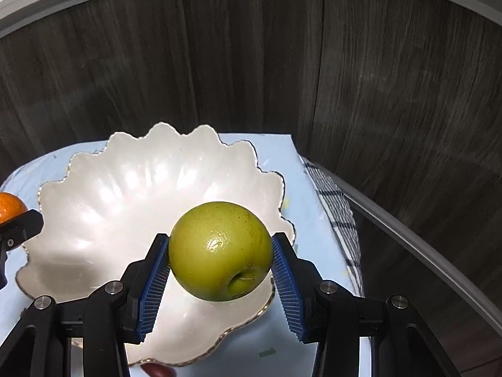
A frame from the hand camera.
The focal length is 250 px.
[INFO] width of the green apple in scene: 1.8 inches.
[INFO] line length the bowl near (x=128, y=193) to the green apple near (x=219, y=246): 10.0 inches.
